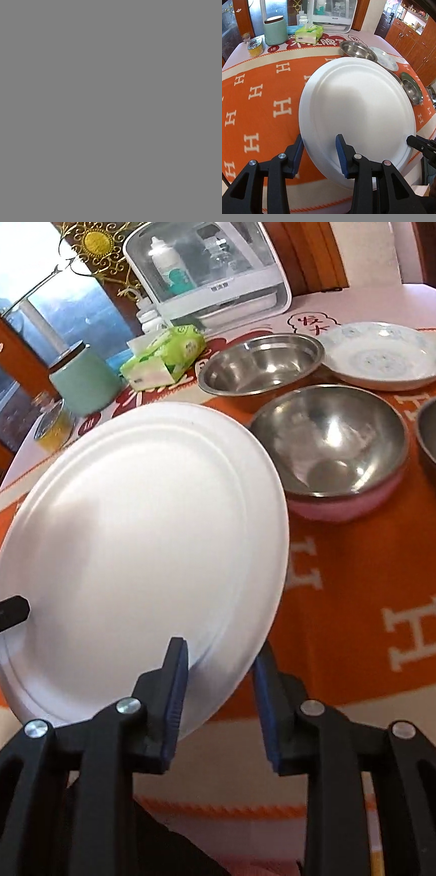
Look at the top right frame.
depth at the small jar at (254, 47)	274mm
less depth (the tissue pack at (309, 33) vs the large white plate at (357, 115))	the large white plate
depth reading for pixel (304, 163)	182mm
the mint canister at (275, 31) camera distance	292mm
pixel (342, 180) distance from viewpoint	95mm
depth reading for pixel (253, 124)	195mm
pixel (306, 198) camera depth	145mm
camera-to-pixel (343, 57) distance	170mm
